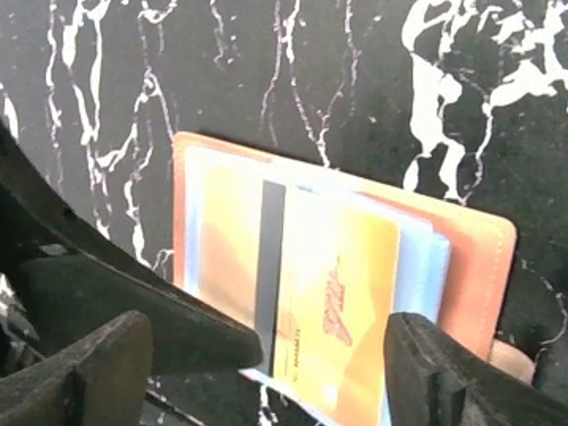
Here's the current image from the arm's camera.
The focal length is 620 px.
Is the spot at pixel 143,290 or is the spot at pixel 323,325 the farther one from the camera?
Between the spot at pixel 143,290 and the spot at pixel 323,325, the more distant from the lens is the spot at pixel 323,325.
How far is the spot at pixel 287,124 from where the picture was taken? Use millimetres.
The camera sees the spot at pixel 287,124 at a depth of 247 mm.
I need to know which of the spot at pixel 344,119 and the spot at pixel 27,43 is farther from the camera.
Measured from the camera, the farther of the spot at pixel 344,119 and the spot at pixel 27,43 is the spot at pixel 27,43.
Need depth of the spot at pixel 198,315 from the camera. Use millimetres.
The range from the camera to the spot at pixel 198,315 is 212 mm.
